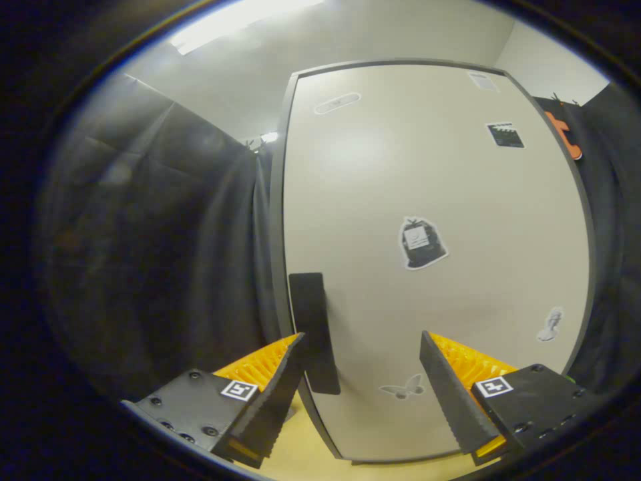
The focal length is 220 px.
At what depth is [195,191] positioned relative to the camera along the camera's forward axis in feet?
2.323

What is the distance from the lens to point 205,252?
73.9cm

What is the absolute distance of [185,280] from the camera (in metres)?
0.622

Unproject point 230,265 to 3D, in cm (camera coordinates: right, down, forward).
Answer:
(-37.7, 11.2, 85.1)

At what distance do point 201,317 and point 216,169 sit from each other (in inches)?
25.83

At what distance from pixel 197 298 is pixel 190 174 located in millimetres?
496

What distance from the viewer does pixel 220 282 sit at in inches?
30.60

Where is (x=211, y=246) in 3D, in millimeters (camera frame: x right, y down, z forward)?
(-425, 22, 771)

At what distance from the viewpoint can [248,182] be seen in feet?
3.401

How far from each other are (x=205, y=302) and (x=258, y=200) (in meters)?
0.620

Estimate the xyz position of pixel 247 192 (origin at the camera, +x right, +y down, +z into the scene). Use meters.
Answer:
(-0.369, -0.266, 1.020)

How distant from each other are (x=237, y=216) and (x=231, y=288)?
1.173ft

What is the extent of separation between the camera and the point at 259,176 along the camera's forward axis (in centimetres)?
110.3

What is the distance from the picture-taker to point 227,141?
2.838 feet

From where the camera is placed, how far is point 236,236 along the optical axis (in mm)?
917

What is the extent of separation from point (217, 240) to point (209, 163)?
366 mm

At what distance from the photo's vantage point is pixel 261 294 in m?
0.945
